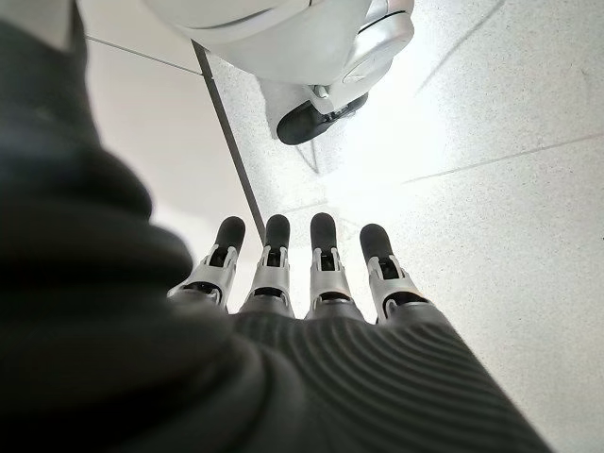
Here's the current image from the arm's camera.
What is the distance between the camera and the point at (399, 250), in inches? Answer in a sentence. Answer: Along the camera's viewing axis, the point at (399, 250) is 23.2 inches out.
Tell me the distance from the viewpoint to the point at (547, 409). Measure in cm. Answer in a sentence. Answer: The point at (547, 409) has a depth from the camera of 60.3 centimetres.
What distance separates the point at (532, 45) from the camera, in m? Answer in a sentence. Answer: The point at (532, 45) lies at roughly 0.434 metres from the camera.
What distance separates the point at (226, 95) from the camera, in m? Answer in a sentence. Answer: Measured from the camera, the point at (226, 95) is 0.591 metres away.
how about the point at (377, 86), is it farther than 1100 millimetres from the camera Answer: nope
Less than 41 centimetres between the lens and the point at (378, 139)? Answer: nope
